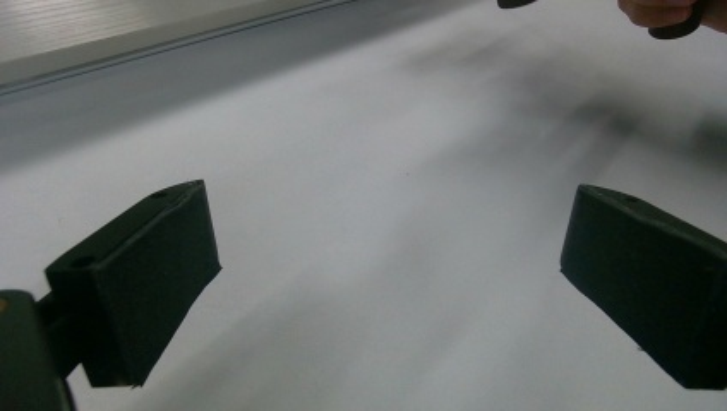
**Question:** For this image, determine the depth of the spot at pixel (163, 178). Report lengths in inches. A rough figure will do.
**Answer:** 6 in from the camera.

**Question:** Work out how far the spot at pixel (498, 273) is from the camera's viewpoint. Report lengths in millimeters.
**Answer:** Looks like 160 mm.

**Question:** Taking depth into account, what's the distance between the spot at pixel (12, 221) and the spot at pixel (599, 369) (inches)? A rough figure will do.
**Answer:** The distance is about 9 in.

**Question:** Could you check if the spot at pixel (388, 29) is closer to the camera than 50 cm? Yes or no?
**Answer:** Yes

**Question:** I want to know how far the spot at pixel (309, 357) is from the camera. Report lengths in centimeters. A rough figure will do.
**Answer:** That's 12 cm.

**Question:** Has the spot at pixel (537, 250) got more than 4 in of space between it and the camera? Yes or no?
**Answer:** Yes

